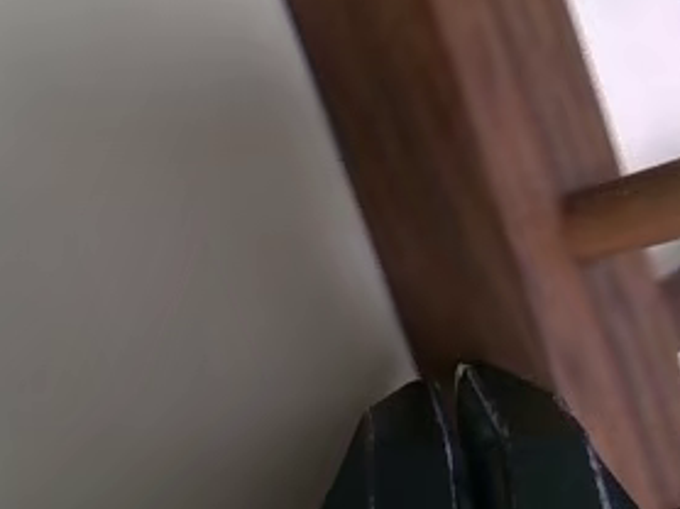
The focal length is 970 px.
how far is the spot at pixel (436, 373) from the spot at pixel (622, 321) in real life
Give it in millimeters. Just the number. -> 22
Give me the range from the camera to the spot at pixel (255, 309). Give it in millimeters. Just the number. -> 97
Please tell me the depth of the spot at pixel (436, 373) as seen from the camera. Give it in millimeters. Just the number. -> 110
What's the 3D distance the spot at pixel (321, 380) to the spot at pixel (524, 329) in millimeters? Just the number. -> 22
